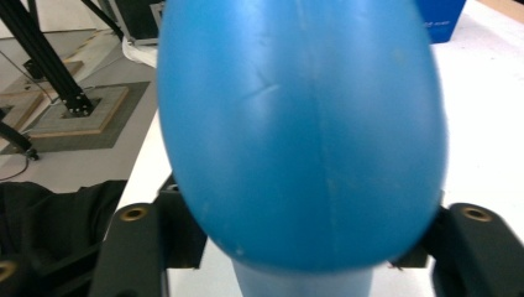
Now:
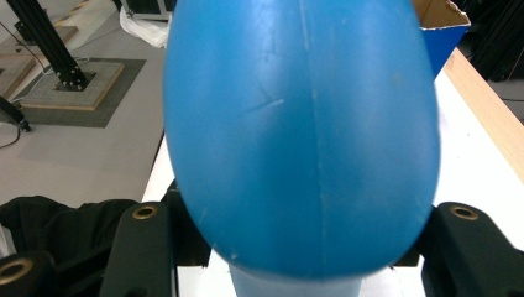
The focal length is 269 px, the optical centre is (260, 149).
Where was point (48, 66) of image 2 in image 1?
[56, 98]
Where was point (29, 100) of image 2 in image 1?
[37, 131]
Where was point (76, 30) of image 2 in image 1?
[81, 64]
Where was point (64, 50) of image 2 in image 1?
[71, 78]
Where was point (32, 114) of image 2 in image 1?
[40, 144]
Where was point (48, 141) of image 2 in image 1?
[56, 167]
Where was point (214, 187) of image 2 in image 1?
moved
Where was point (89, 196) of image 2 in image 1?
hidden
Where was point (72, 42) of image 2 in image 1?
[78, 75]
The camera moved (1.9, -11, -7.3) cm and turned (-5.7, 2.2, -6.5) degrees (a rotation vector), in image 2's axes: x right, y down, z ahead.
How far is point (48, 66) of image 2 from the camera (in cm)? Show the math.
Same point in image 1: (56, 98)
Lens distortion: small
With the camera's turn undone = (56, 98) rotated by (5.7, -2.2, 6.5) degrees = (42, 43)
Parallax in y = 43 - 66 = -23 px
Pixels from centre = 43 - 149 = -106 px
Depth = (focal length * move down - pixels from centre * move ahead) / parallax = (269 * (-11) - (-106) * (-7.3)) / (-23) = (-2959 - 773.8) / (-23) = -3732.8 / (-23) = 162.3 cm
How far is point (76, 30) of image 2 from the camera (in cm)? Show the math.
Same point in image 1: (81, 64)
Lens distortion: small
With the camera's turn undone = (81, 64) rotated by (5.7, -2.2, 6.5) degrees = (71, 9)
Parallax in y = 9 - 30 = -21 px
Pixels from centre = 9 - 149 = -140 px
Depth = (focal length * move down - pixels from centre * move ahead) / parallax = (269 * (-11) - (-140) * (-7.3)) / (-21) = (-2959 - 1022) / (-21) = -3981 / (-21) = 189.6 cm
